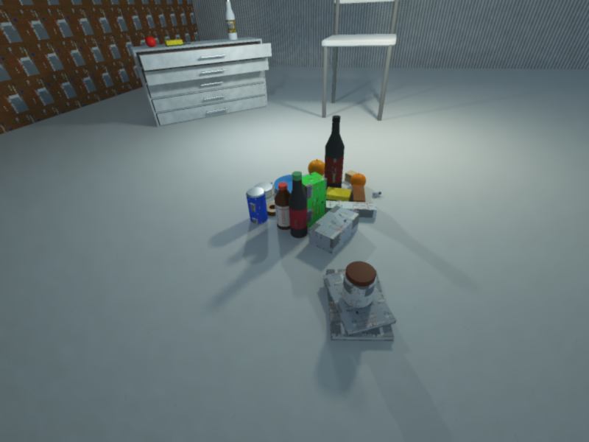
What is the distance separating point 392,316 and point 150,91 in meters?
1.943

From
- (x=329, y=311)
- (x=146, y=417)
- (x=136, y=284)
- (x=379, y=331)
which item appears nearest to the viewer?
(x=146, y=417)

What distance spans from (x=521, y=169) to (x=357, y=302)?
1.155m

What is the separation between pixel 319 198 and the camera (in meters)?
0.964

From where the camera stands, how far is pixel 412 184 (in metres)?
1.214

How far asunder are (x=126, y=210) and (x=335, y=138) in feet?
2.893

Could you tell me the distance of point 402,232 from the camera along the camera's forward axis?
964 mm

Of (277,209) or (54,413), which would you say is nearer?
(54,413)

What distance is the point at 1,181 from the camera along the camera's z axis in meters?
1.379

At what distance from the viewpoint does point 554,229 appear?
0.947 metres

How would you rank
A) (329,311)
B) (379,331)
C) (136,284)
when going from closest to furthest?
(379,331), (329,311), (136,284)

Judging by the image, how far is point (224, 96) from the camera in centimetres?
201.4

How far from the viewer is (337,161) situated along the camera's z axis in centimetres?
110.8

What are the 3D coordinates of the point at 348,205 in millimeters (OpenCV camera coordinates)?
(201, -59, 1041)

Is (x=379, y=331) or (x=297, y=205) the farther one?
(x=297, y=205)

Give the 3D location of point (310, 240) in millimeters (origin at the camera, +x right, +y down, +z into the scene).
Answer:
(52, 64, 926)

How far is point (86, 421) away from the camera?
1.800 feet

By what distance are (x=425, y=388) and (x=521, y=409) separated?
0.568ft

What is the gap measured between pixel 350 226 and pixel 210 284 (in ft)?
1.536

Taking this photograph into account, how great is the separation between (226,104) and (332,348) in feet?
6.342

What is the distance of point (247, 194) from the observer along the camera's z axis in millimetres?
968

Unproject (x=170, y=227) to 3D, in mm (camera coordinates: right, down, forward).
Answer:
(-457, 23, 1035)
